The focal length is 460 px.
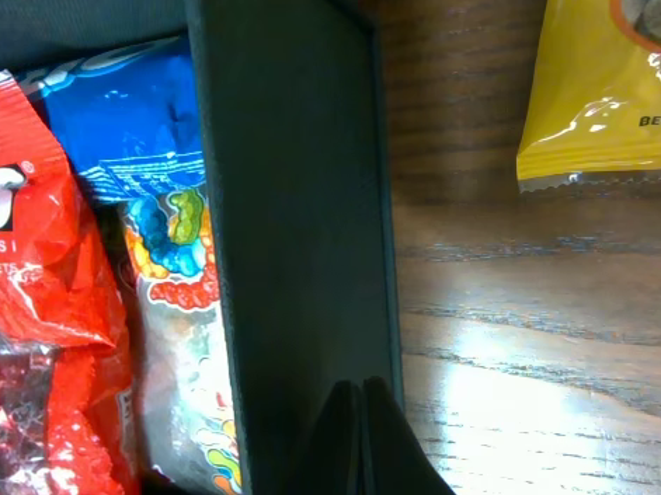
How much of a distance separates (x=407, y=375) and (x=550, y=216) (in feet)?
0.22

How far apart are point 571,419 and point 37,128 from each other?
0.17 m

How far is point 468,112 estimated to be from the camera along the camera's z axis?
12.9 centimetres

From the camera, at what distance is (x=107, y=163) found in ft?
0.41

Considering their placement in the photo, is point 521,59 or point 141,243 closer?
point 521,59

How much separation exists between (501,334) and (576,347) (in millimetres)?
21

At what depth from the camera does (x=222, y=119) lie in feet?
0.24

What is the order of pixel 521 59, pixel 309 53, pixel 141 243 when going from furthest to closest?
pixel 141 243 → pixel 521 59 → pixel 309 53

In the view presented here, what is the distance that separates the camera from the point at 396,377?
143mm

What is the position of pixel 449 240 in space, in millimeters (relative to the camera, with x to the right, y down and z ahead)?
(37, -2, 137)

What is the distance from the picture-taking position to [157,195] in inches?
5.34

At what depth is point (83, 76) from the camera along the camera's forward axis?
4.57 inches

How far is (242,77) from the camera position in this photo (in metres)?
0.08

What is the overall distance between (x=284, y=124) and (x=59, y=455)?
135 millimetres

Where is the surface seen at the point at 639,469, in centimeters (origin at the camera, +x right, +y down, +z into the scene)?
(8.8, 6.3, 12.4)

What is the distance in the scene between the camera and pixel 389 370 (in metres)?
0.13

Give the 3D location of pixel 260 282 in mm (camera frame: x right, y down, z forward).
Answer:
(-13, 6, 83)

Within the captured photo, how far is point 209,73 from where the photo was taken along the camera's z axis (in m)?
0.07

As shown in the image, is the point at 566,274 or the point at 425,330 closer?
the point at 566,274

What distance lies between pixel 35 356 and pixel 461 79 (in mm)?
162

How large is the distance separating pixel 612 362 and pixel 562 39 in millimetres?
87

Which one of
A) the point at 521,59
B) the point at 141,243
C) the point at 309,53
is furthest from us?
the point at 141,243

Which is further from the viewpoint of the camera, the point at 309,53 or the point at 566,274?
the point at 566,274
